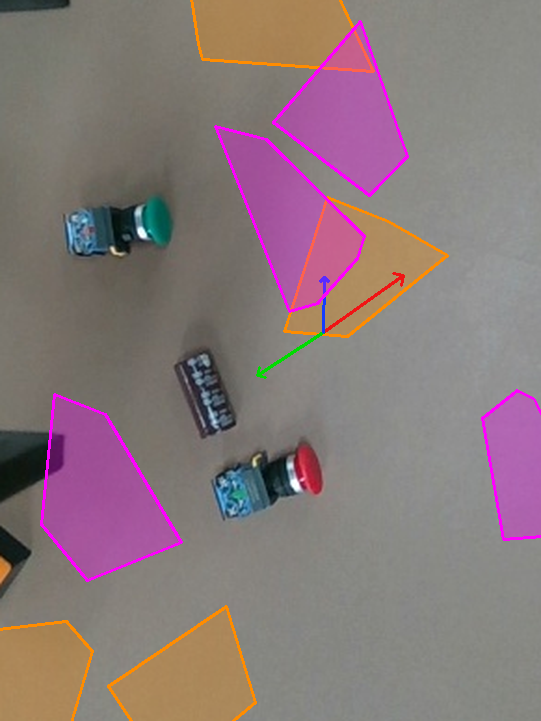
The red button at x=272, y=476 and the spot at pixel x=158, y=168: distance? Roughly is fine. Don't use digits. two hundred sixty millimetres
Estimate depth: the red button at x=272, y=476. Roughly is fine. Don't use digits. five hundred fifty-eight millimetres
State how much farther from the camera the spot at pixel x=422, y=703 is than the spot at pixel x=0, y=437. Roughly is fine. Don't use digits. four hundred thirty millimetres
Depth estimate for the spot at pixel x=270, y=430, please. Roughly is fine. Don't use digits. five hundred seventy-nine millimetres
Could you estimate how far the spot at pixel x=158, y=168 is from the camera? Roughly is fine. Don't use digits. five hundred seventy-six millimetres
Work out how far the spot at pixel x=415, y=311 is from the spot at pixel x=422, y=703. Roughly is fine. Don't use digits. three hundred millimetres
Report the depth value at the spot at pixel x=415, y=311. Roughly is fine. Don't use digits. five hundred forty-nine millimetres
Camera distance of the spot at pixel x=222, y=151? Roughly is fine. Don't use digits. five hundred sixty-five millimetres
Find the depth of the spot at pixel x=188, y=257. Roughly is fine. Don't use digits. five hundred seventy-eight millimetres
